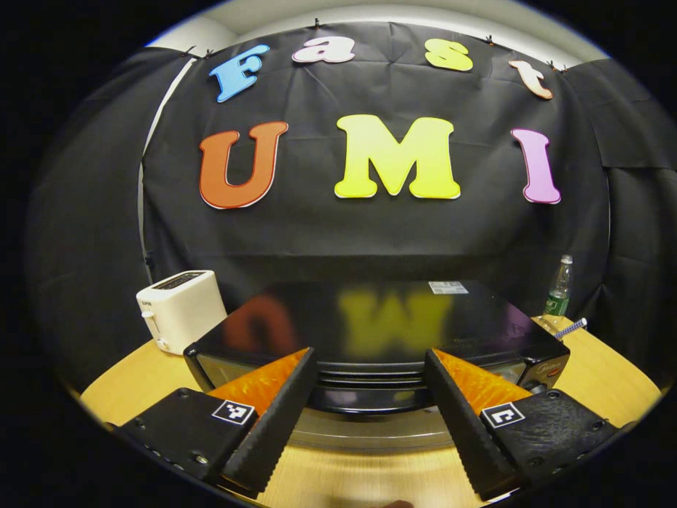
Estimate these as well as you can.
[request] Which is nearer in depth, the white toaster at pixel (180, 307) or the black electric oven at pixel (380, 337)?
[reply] the black electric oven
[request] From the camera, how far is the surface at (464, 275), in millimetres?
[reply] approx. 571 mm
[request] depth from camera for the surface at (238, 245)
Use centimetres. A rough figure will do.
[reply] approx. 63 cm
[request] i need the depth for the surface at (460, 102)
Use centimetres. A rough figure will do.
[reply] approx. 52 cm
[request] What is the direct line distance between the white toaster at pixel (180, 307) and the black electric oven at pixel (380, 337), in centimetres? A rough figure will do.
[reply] approx. 40 cm
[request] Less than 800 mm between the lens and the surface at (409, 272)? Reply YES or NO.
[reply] YES
